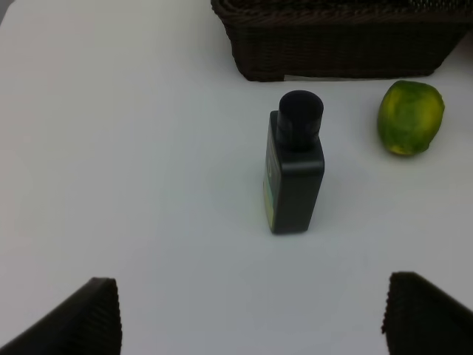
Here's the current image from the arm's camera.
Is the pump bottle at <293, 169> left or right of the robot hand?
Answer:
Right
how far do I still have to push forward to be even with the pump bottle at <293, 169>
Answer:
8.2 inches
